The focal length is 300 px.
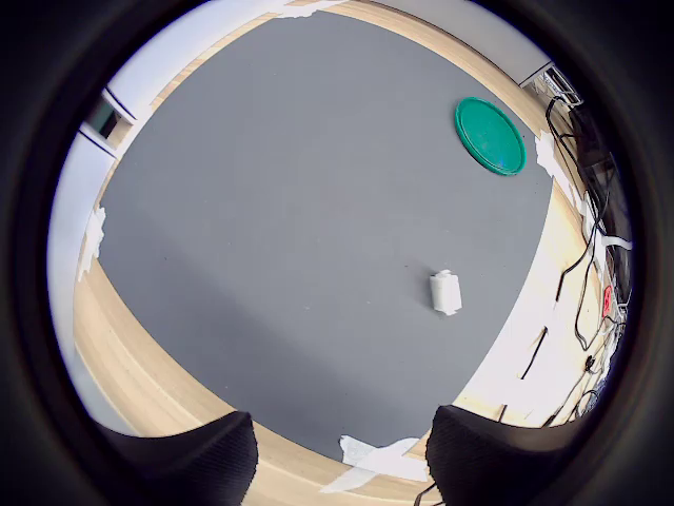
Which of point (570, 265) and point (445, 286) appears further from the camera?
point (570, 265)

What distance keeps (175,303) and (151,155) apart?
0.137 metres

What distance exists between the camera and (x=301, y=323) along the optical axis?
19.7 cm

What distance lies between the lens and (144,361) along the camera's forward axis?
184mm

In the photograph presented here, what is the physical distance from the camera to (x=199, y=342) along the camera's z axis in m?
0.191

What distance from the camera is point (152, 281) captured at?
7.42 inches

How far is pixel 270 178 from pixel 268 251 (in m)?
0.051

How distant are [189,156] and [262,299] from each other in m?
0.132

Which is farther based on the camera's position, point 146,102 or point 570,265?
point 570,265

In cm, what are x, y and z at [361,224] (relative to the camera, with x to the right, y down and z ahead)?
(1.4, -2.5, 20.2)

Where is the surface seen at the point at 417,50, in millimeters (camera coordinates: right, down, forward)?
(84, -231, 217)

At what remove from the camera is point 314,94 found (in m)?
0.204

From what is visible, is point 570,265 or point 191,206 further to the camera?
point 570,265

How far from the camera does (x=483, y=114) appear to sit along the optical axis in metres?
0.214

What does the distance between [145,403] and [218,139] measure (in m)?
0.260

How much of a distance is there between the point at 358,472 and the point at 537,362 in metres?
0.212

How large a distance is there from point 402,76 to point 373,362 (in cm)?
24.4

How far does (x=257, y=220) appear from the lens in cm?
19.7

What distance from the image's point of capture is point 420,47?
0.713 ft

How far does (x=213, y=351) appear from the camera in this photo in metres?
0.191

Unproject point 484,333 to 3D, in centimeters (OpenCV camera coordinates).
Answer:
(11.8, 5.9, 20.8)
